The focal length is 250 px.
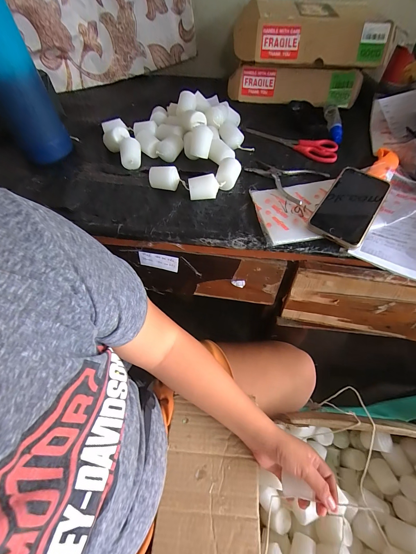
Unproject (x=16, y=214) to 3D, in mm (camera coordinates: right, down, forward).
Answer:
(-141, -46, 188)

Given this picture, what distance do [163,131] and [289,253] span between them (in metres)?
0.351

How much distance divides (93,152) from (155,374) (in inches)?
17.00

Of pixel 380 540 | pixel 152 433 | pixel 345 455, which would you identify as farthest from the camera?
pixel 345 455

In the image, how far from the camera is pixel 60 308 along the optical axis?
7.78 inches

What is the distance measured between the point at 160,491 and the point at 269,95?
31.10 inches

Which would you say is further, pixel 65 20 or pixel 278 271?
pixel 65 20

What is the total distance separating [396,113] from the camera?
0.543 meters

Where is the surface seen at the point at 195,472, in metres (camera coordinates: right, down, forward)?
(-0.018, 0.289, 0.377)

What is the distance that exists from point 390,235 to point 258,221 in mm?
197

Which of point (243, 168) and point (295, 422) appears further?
point (243, 168)

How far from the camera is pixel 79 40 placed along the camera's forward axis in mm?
624

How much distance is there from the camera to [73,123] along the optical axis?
0.560 meters

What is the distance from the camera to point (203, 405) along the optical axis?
38.8 centimetres

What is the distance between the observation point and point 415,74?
599mm

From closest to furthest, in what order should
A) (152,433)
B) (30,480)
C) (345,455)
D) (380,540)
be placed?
(30,480) < (152,433) < (380,540) < (345,455)

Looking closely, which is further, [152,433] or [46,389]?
[152,433]

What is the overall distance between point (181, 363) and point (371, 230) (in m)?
0.348

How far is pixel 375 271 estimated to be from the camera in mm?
384

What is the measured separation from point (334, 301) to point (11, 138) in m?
0.644

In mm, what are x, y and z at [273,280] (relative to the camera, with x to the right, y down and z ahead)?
(111, 7, 431)

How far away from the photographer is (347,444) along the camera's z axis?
1.657ft

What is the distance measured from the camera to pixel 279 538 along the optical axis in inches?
16.47
